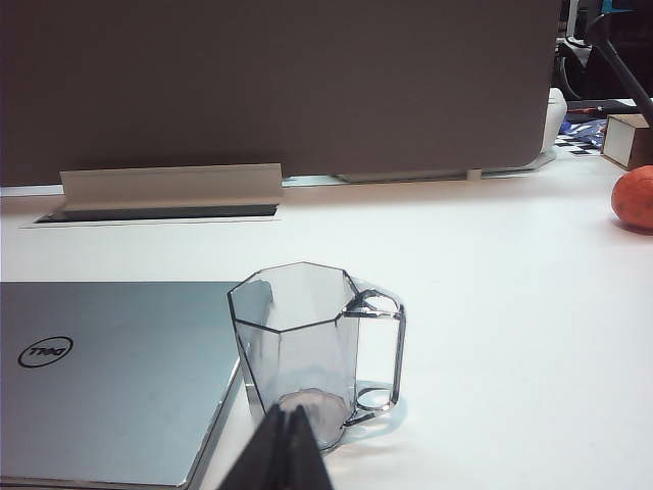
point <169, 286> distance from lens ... 467 mm
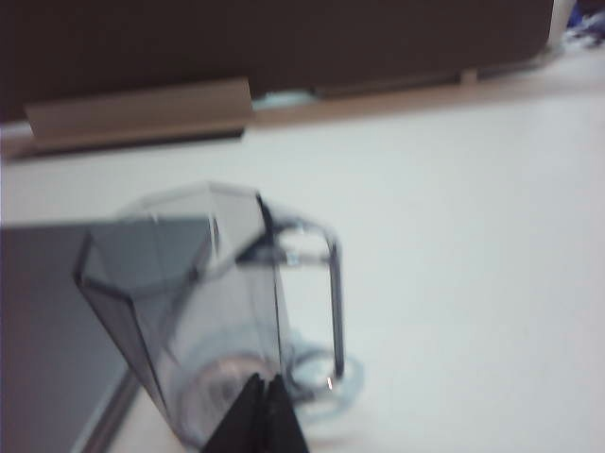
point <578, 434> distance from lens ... 188 mm
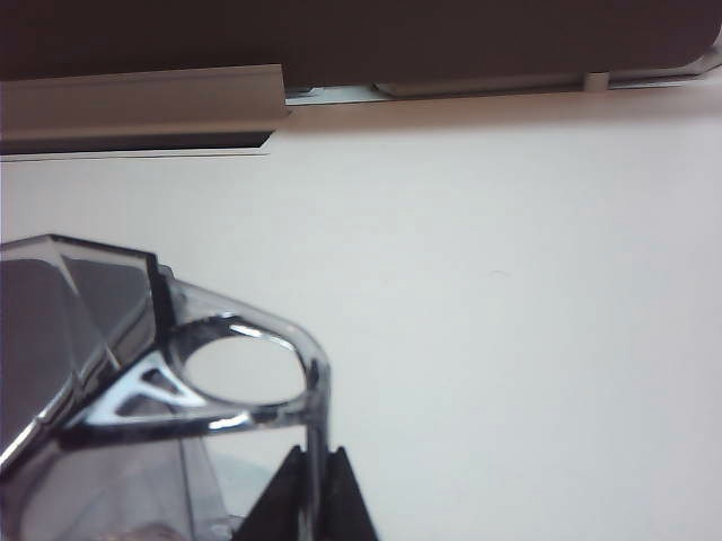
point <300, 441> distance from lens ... 191 mm
